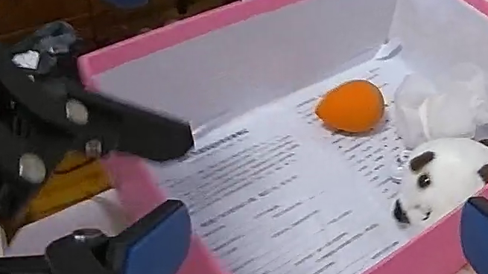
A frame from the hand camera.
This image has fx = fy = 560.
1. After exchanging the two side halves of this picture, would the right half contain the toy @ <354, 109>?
No.
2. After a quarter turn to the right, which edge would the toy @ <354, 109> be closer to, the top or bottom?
Bottom.
